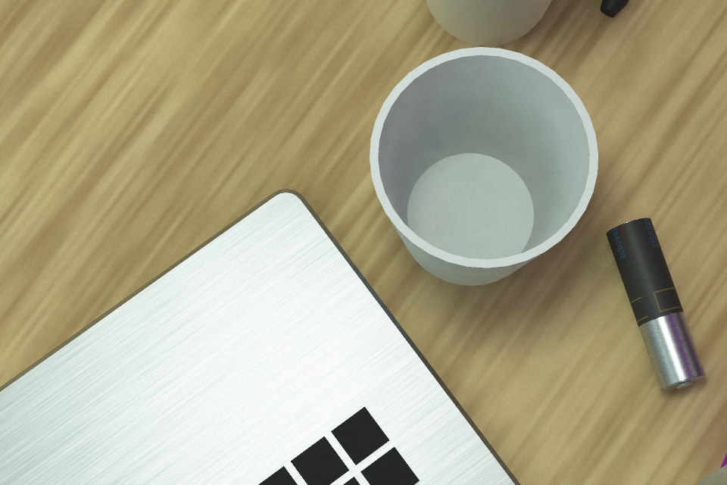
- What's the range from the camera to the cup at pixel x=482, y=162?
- 73.8 cm
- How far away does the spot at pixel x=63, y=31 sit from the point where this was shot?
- 75.5 cm
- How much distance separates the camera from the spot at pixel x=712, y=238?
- 73.5 cm
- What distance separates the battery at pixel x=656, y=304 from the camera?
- 71.1 cm
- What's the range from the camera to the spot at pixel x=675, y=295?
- 71.5 cm
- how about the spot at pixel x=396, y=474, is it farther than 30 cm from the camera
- yes
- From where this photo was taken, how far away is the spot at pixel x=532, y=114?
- 68.8 cm
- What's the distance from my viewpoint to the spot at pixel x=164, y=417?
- 70.8 cm
